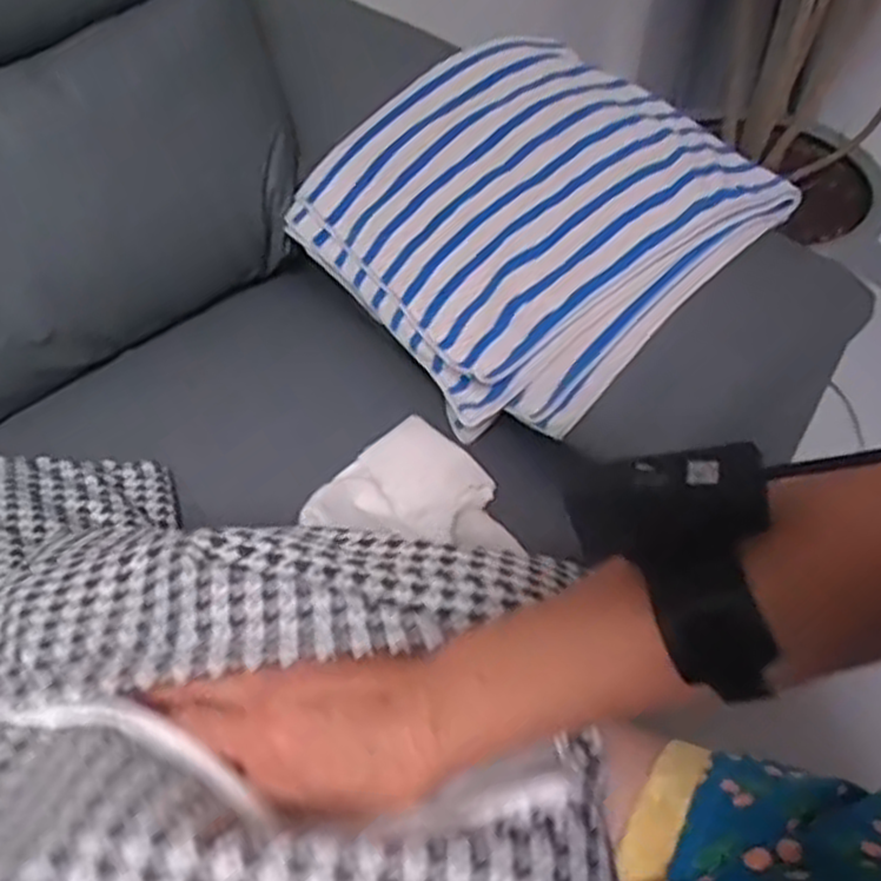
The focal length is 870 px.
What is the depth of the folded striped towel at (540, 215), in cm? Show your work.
Opposite edges: (459, 440), (747, 158)
Actual size ≈ 35.4 cm
Size in the image = √((747 - 459)² + (440 - 158)²) = 403 px
Depth = focal length × actual size / size in the image = 870 × 35.4 / 403 = 76.4 cm
